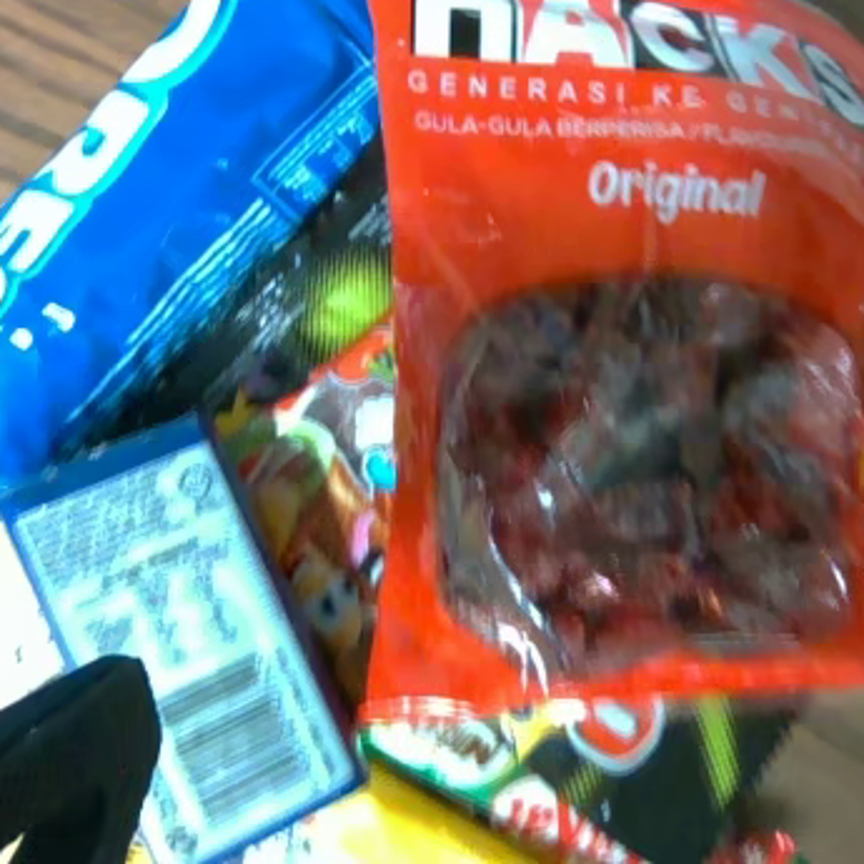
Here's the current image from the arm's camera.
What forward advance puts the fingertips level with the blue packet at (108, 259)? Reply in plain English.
3.0 inches in the pointing direction.
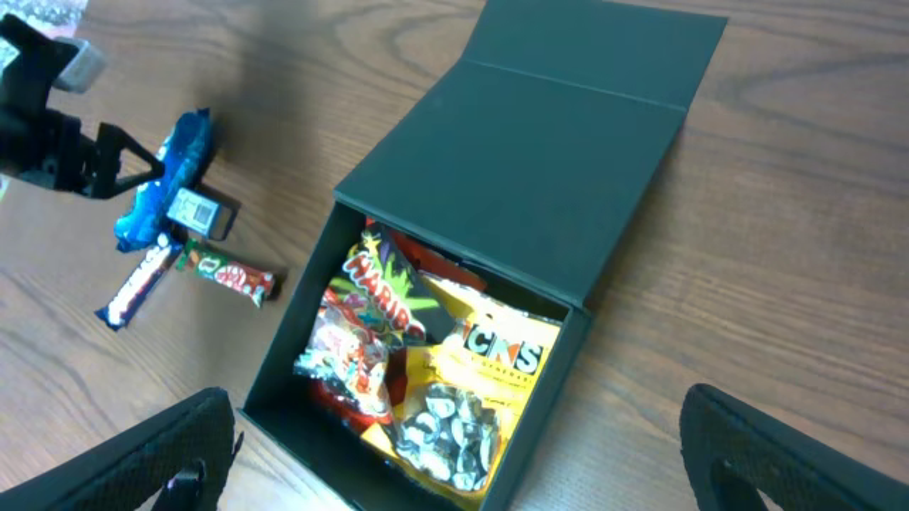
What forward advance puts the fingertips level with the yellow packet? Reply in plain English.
7.2 inches in the pointing direction.
